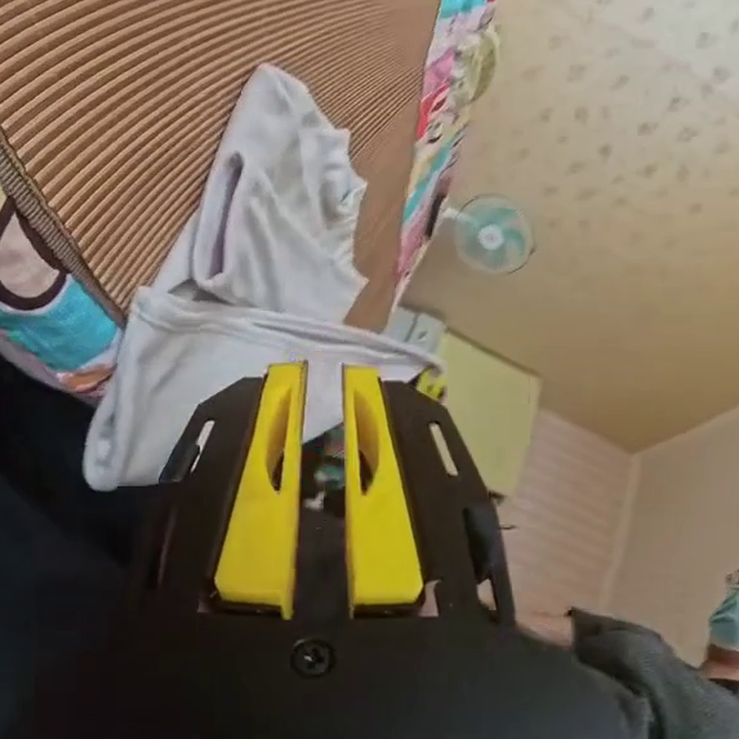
depth to the wall-mounted fan at [492, 234] = 1.6 m
pixel [497, 441] z-depth = 2.7 m
sensor-to-pixel [190, 270] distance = 0.3 m
extra camera distance pixel [588, 185] compared to pixel [544, 88] = 0.3 m
